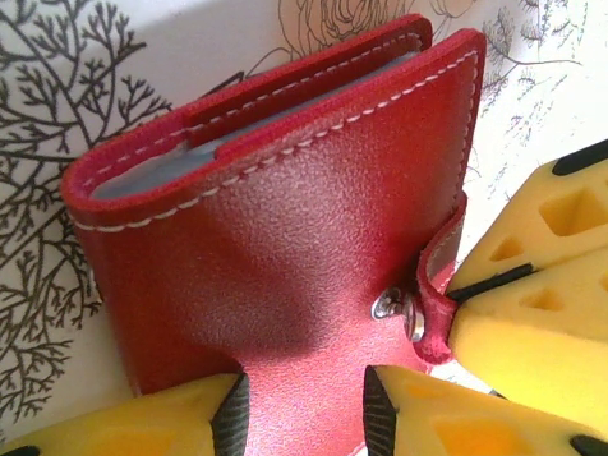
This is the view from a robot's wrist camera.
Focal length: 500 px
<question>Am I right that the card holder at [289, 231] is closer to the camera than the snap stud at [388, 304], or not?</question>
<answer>Yes.</answer>
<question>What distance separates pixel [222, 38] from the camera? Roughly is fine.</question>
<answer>Depth: 7 cm.</answer>
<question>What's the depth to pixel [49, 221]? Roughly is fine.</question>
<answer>6 cm.</answer>
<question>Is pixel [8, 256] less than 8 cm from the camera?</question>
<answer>Yes.</answer>
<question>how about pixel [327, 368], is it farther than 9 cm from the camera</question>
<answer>Yes.</answer>
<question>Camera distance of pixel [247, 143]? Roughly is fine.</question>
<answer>Maybe 7 cm.</answer>
